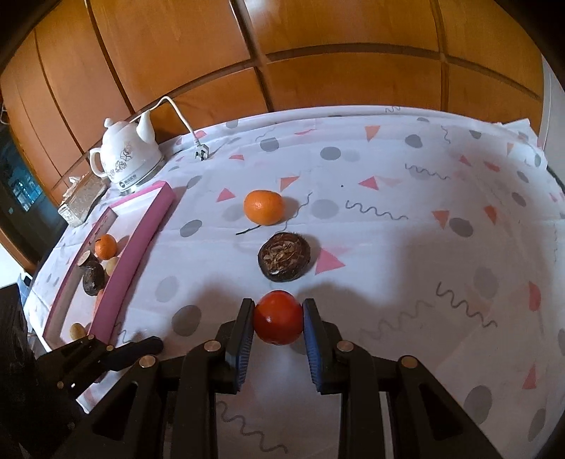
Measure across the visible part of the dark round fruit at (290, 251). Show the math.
Actual size ≈ 4.3 cm
Edge pixels: (265, 276), (304, 238)
Size in the image = √((304 − 265)² + (276 − 238)²) = 54 px
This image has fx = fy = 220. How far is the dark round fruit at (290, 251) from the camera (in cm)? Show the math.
Depth = focal length × actual size / size in the image = 220 × 4.3 / 54 = 17.5 cm
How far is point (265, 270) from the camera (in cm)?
17.1
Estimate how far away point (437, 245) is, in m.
0.16
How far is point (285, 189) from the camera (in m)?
0.26
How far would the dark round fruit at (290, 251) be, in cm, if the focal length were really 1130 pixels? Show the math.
Depth = focal length × actual size / size in the image = 1130 × 4.3 / 54 = 90.0 cm
